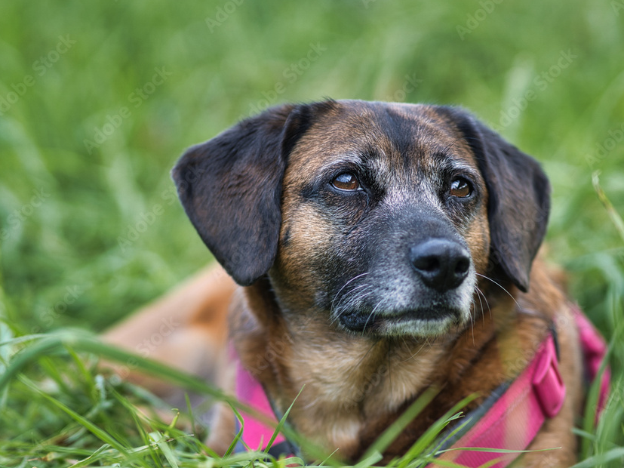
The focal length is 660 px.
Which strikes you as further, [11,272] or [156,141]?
[156,141]

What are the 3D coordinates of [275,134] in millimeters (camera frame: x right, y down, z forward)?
(-150, -413, 2742)

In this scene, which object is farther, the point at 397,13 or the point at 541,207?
the point at 397,13

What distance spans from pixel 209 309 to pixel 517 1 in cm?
495

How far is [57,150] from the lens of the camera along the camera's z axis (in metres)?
5.91

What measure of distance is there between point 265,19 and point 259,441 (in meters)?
5.96

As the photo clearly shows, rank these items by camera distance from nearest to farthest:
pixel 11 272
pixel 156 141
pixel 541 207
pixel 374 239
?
1. pixel 374 239
2. pixel 541 207
3. pixel 11 272
4. pixel 156 141

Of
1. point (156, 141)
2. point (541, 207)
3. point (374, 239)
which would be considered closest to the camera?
point (374, 239)

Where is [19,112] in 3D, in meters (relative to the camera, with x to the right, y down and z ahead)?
(-2.50, -1.03, 5.67)

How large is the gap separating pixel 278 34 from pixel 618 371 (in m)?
5.22

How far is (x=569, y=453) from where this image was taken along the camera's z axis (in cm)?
267

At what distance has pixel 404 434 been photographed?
251 cm

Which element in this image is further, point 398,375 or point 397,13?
point 397,13

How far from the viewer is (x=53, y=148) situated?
5937 mm

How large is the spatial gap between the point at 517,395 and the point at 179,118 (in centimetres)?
480

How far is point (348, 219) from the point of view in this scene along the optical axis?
256 cm

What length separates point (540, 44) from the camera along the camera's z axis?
635cm

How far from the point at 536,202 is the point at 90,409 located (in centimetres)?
222

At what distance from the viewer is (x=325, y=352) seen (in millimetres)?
2747

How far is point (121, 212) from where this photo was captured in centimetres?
532

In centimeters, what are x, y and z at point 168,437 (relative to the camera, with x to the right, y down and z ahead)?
(-52, 74, 241)

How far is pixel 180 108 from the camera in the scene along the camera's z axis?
652cm

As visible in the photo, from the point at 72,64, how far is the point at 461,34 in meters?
3.83
